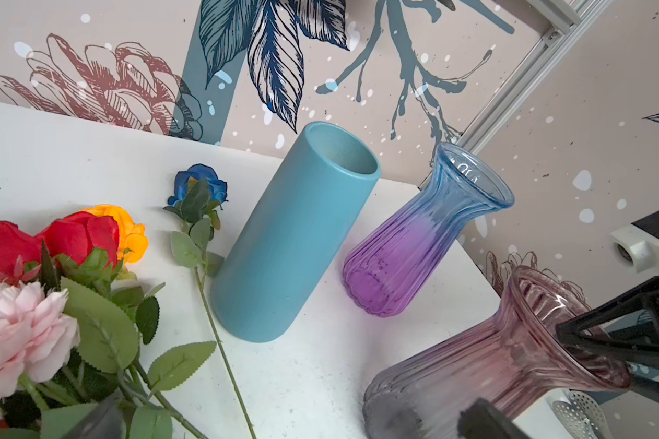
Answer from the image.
If someone wants the gripper to touch the blue rose seen at column 200, row 171, which way, right or left, should they move it in the camera's view?
(A) right
(B) left
Answer: (B)
If the arm must stay on the far side of the blue ceramic vase from the blue rose seen at column 200, row 171, which side of the blue ceramic vase should it be on, right or left?
(A) right
(B) left
Answer: (A)
Would the blue rose seen at column 200, row 171 need a longer hook than the blue ceramic vase to pull it in to the camera?
(A) no
(B) yes
Answer: (B)
